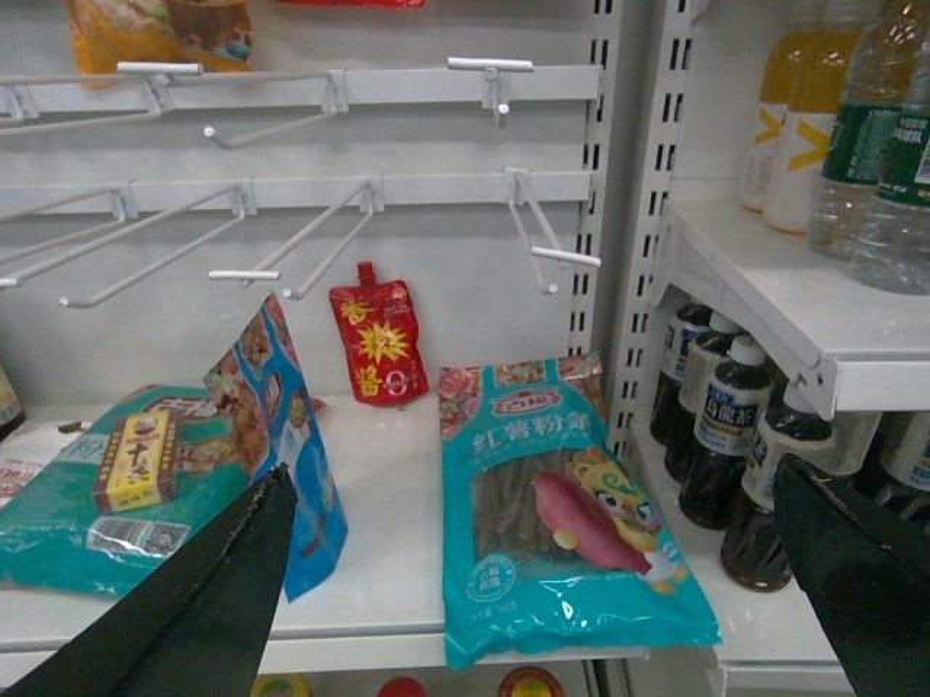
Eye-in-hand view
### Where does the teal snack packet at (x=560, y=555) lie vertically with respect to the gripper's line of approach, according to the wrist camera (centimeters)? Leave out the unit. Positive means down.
29.3

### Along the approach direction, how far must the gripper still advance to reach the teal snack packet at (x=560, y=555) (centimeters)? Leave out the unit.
24.2

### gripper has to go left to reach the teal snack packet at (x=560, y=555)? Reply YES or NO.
NO.

